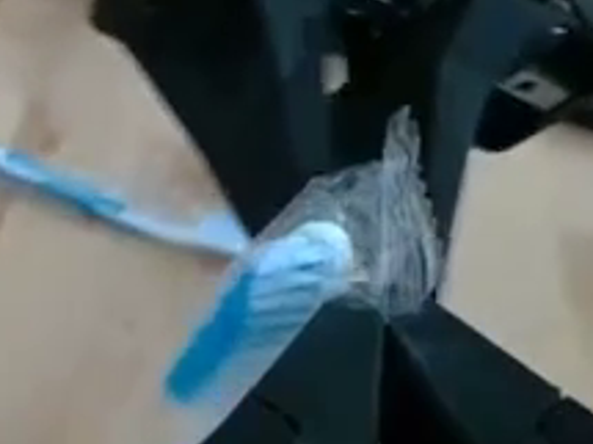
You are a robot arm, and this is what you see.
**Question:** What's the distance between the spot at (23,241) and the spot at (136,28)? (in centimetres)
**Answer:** It comes to 21.5 centimeters.

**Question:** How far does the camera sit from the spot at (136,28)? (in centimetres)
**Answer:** Close to 18.6 centimeters.

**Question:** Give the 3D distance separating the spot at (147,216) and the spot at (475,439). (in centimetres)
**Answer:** Best guess: 35.0 centimeters.

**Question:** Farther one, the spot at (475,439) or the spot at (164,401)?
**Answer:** I think the spot at (164,401).

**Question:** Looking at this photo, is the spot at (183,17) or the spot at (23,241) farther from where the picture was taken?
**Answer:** It's the spot at (23,241).

